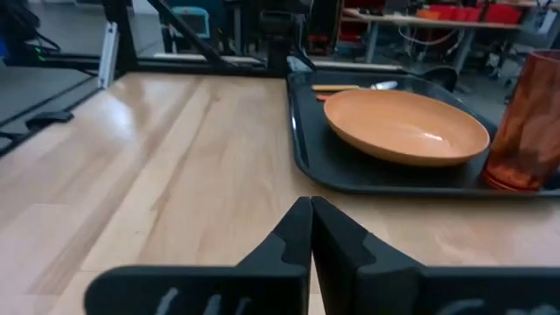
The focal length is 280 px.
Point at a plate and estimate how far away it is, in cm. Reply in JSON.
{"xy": [401, 126], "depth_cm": 48.0}
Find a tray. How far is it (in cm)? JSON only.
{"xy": [341, 167], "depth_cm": 37.2}
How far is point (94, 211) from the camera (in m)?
0.282
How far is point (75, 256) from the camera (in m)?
0.237
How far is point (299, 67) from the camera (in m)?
0.673
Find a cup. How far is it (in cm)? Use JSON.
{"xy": [521, 164], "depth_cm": 32.5}
